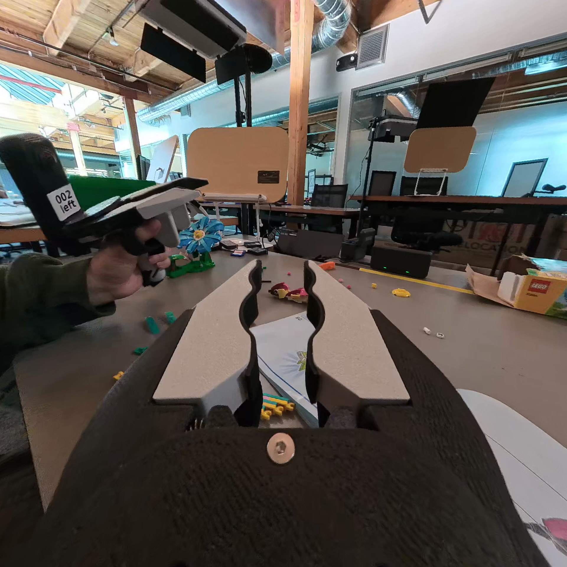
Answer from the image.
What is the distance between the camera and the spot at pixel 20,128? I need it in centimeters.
Approximately 453 cm
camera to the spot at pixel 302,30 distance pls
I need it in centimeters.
Approximately 258 cm
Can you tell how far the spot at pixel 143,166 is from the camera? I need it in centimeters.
Approximately 167 cm
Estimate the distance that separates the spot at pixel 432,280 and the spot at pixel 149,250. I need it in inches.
Approximately 22 in
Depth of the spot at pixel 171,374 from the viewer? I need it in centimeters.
Approximately 7 cm
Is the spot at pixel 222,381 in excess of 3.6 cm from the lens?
Yep
